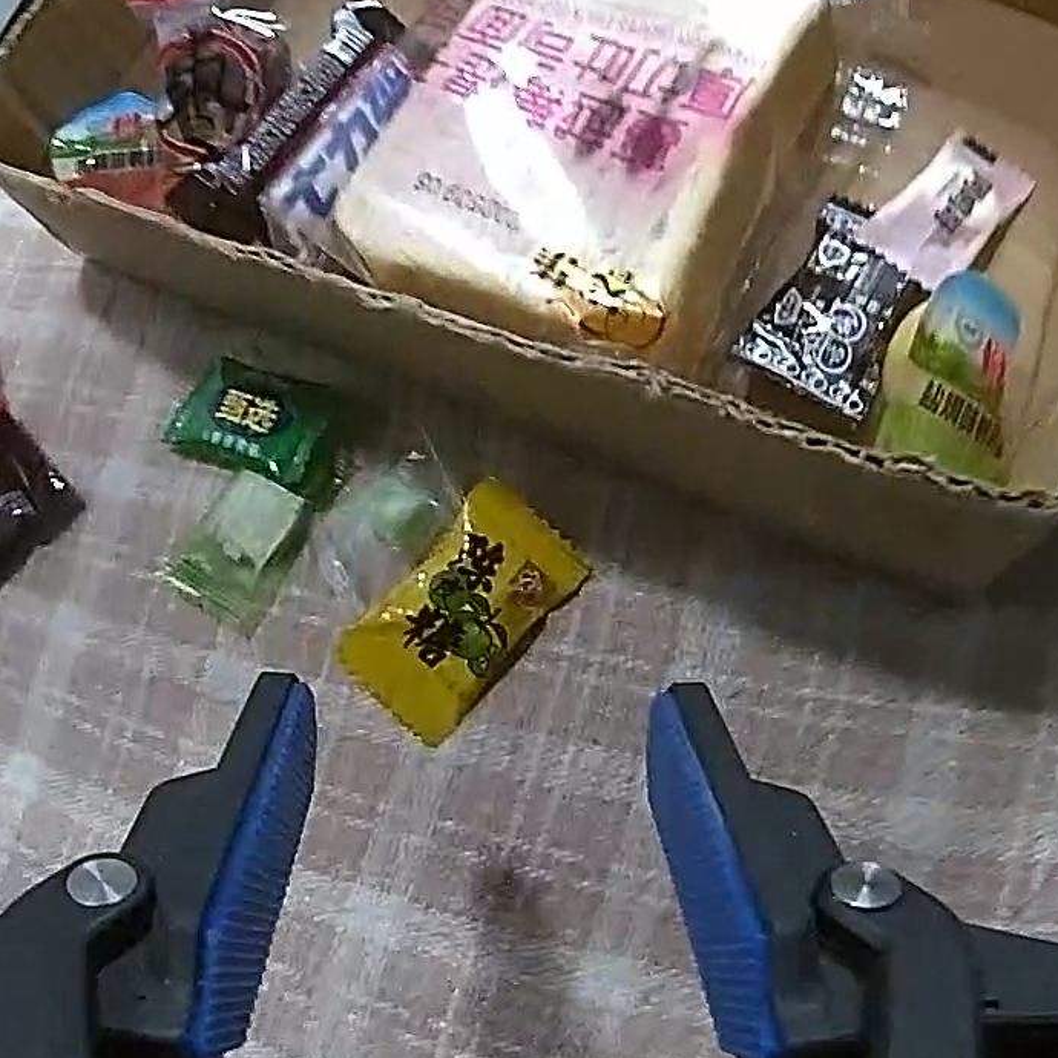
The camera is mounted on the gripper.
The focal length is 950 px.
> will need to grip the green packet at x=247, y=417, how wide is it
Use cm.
2.3 centimetres.
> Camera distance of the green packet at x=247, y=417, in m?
0.210 metres.
